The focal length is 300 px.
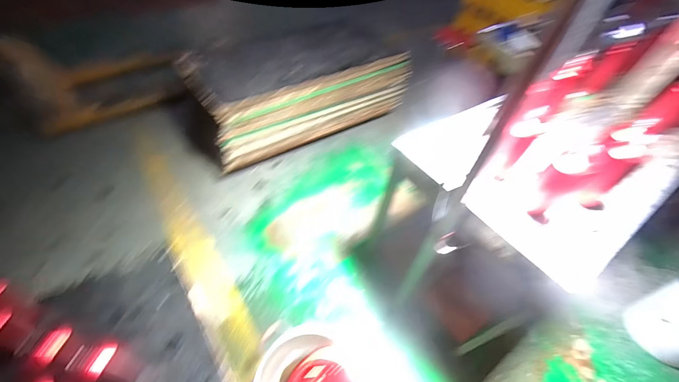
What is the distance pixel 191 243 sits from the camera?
1350 millimetres

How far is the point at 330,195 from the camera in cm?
168.6

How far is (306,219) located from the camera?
1567 mm

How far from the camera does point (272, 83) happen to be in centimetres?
153.6

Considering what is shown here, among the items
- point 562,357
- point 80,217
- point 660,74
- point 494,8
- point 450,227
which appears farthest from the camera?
point 494,8

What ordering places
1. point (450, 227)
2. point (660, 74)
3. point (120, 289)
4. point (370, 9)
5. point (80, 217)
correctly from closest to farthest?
point (450, 227), point (120, 289), point (660, 74), point (80, 217), point (370, 9)

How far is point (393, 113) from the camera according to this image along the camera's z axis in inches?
79.96

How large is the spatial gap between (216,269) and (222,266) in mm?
24

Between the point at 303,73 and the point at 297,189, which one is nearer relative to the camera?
the point at 303,73

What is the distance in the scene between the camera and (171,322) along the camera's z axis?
853 mm

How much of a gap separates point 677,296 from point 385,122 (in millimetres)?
1560

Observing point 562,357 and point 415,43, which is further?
point 415,43

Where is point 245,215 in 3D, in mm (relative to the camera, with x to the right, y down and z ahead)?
(-488, 126, 1539)

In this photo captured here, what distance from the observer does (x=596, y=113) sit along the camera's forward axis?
40.75 inches

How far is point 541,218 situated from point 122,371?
1127 mm

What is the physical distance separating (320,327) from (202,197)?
0.928 meters

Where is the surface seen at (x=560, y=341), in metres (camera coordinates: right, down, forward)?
(0.918, 0.625, 1.229)

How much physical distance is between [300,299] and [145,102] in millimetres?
1618

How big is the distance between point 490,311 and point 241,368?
103.4cm

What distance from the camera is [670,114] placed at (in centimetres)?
102.9

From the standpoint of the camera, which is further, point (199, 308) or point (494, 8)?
point (494, 8)

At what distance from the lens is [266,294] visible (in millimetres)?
1255

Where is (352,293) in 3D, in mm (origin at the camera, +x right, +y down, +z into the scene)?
(59, 450, 1304)
